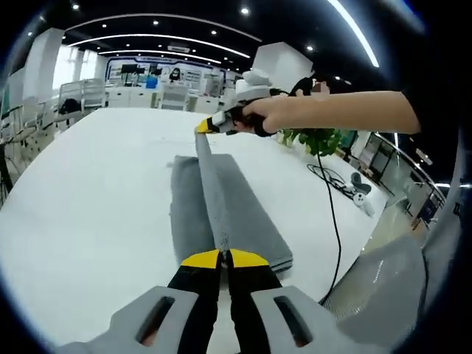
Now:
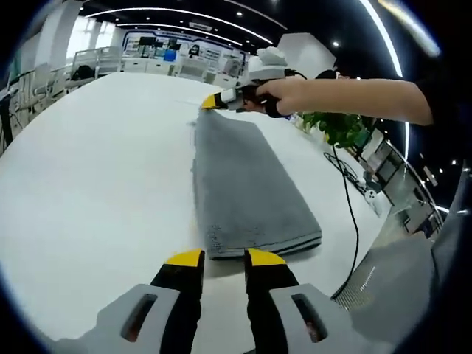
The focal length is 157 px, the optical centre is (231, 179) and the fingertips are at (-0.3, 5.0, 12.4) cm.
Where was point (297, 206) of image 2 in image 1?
[269, 234]
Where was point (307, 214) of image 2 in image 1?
[278, 241]
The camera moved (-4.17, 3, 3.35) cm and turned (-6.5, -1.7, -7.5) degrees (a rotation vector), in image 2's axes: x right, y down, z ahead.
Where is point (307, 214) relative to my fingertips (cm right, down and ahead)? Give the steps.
In image 1: (278, 241)
Lens distortion: too large to triangulate
Depth by eye: about 21.5 cm
Right of the camera: about 11.6 cm
Down from the camera: about 5.4 cm
From the fingertips = (right, down, depth) - fingertips = (11.6, 5.4, 21.5) - (-0.3, 5.0, 12.4) = (11.9, 0.4, 9.1) cm
Between the fingers? no
